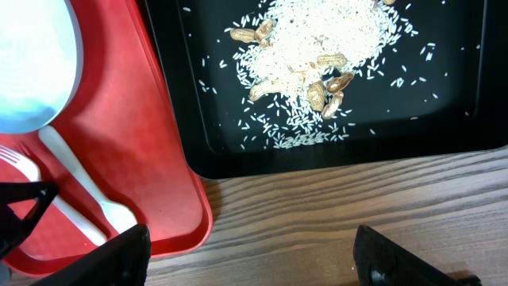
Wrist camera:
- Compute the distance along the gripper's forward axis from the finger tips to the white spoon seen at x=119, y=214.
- 0.158 m
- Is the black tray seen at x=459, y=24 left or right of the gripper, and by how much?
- 0.166 m to the right
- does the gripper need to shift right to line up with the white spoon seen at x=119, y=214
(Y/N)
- N
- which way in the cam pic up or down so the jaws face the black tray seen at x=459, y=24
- Up
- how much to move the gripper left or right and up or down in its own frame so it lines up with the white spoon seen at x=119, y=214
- 0.151 m to the left; 0.124 m down
